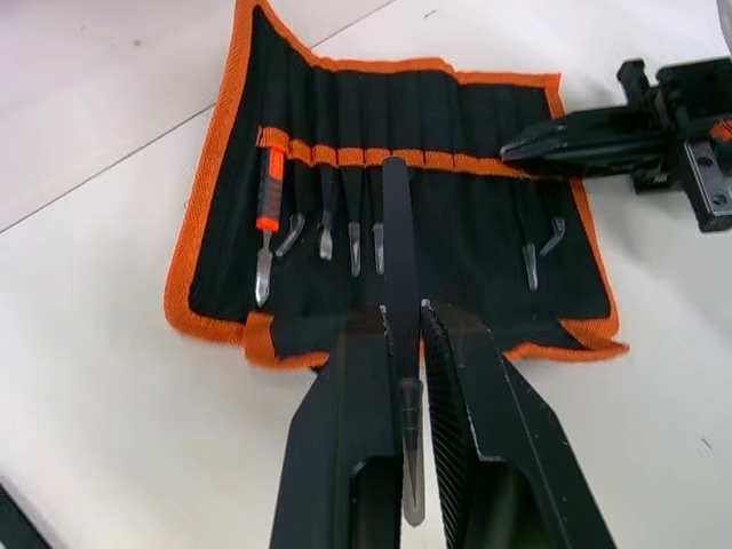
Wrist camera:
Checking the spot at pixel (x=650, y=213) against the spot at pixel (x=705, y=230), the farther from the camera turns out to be the spot at pixel (x=650, y=213).
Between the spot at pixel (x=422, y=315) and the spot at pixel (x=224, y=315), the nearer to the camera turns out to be the spot at pixel (x=422, y=315).
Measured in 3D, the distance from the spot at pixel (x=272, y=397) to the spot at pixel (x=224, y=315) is 4.0 cm.
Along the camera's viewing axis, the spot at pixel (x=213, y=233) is 19.6 cm out.
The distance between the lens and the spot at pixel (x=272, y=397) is 19.0 cm.
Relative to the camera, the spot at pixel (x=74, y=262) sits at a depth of 20.6 cm.
